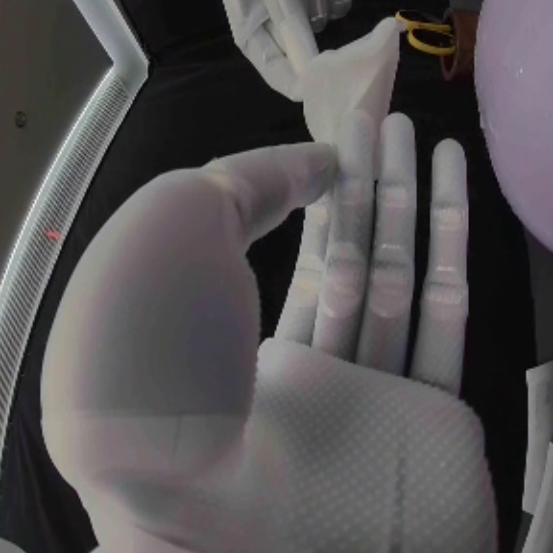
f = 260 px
d_depth(point <108, 173>, point <273, 108>) (m) = 0.20
point <81, 106> to point <108, 173> straight line (m) = 0.34
point <146, 162> range from camera (m) = 0.95
point <79, 233> depth from viewpoint (m) = 0.97
point <50, 264> depth from viewpoint (m) = 0.96
